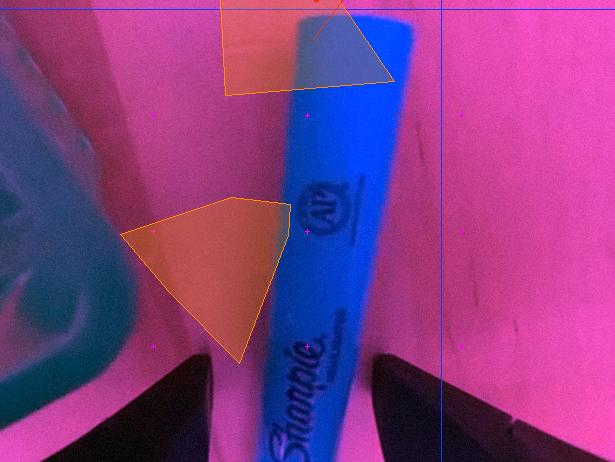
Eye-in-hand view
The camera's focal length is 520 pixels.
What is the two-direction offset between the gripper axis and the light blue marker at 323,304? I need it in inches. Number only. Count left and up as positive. (-0.1, 0.9)
